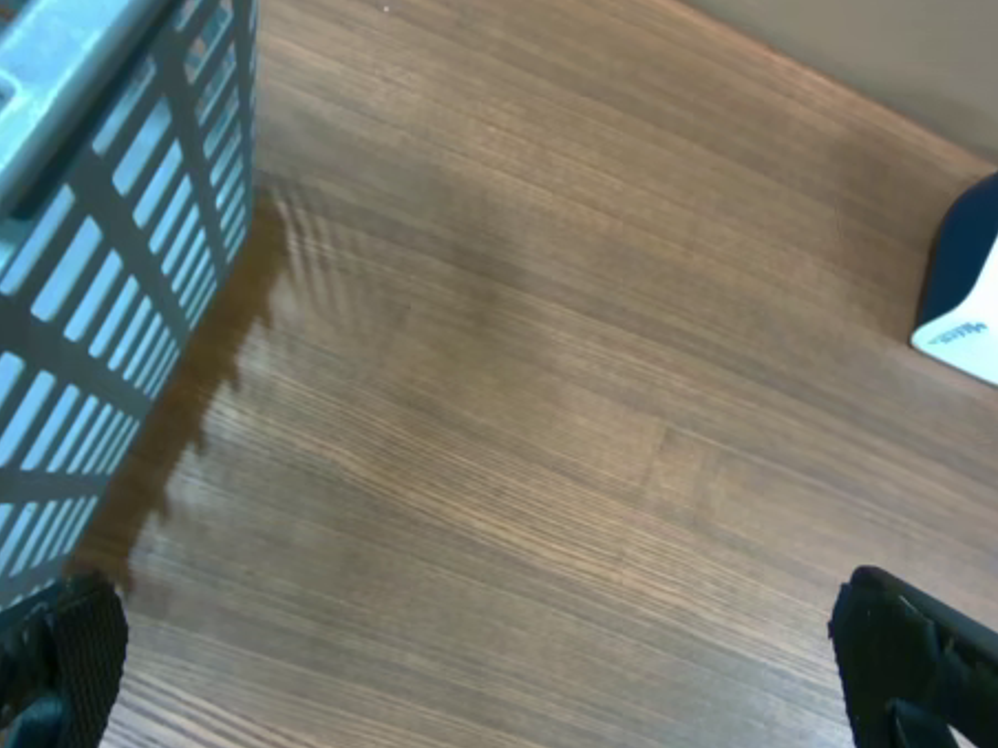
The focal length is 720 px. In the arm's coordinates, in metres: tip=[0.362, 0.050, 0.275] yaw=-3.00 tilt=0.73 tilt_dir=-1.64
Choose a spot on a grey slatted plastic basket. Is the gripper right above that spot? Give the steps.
Grey slatted plastic basket: pixel (43, 80)
Spot straight below the gripper: (378, 556)
Error right in the picture ≈ -0.068 m
Error up in the picture ≈ 0.077 m
Picture right, in the arm's axes = (cos(yaw), sin(yaw)) = (cos(-3.00), sin(-3.00)) = (-0.990, -0.141)
Picture up, in the arm's axes = (-sin(yaw), cos(yaw)) = (0.141, -0.990)
Move = error right × picture right + error up × picture up = -0.068 × (-0.990, -0.141) + 0.077 × (0.141, -0.990) = (0.078, -0.067) m
Goal = tip + move = (0.362, 0.050) + (0.078, -0.067) = (0.440, -0.017) m
Distance to move = √(0.078² + (-0.067)²) = 0.103 m
Lined up (within 0.02 m)? 0.103 ≥ 0.02, so no
